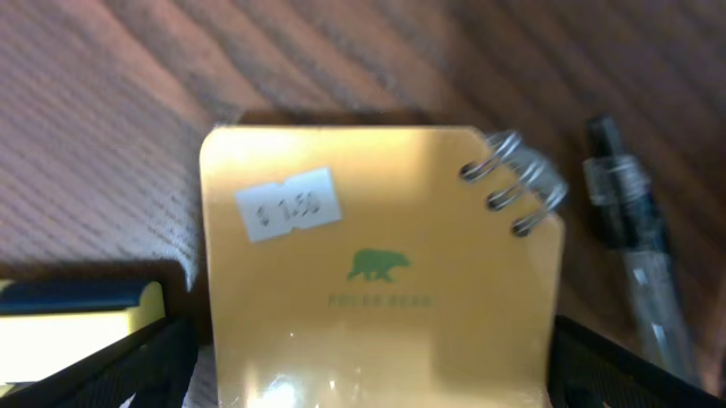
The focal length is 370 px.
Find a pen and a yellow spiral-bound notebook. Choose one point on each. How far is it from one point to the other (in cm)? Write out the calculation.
Pen: at (618, 183), depth ≈ 8.6 cm
Yellow spiral-bound notebook: at (383, 265), depth ≈ 8.4 cm
Difference across the image ≈ 5.9 cm
Depth difference = 8.6 - 8.4 = 0.2 cm
Total distance = sqrt(difference across the image^2 + depth difference^2) = sqrt(5.9^2 + 0.2^2) = 5.9 cm
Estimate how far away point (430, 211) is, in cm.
8.2
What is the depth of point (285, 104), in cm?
8.9
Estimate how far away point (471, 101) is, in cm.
9.0
